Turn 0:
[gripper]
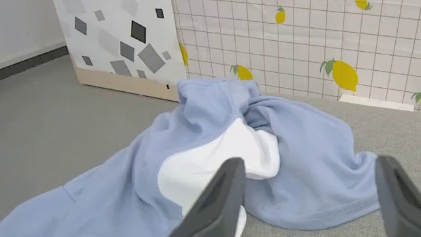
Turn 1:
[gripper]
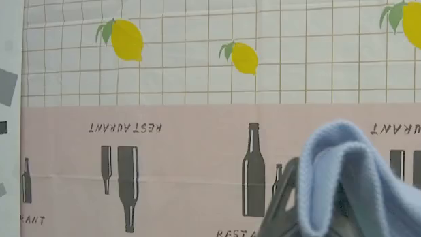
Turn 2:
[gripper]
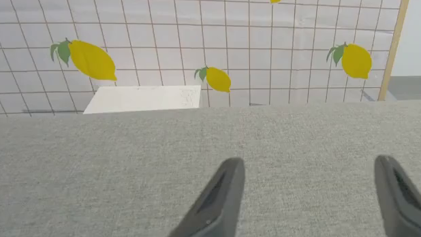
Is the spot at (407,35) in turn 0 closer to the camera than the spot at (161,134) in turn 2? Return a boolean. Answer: False
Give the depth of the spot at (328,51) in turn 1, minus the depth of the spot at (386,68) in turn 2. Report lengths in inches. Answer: -6.8 inches
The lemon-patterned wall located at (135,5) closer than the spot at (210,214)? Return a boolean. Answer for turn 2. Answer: False
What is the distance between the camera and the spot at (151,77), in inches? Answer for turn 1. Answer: ~29.1 inches
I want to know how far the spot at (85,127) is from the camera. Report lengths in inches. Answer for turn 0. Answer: ~52.0 inches
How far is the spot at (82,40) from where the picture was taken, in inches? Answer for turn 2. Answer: ~30.3 inches
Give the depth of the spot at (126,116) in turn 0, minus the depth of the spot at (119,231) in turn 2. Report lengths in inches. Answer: 45.8 inches
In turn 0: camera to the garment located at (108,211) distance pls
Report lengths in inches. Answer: ~12.0 inches
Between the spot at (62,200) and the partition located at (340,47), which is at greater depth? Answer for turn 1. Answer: The spot at (62,200)
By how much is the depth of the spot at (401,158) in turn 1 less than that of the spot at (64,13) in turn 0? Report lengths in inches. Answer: 35.8 inches
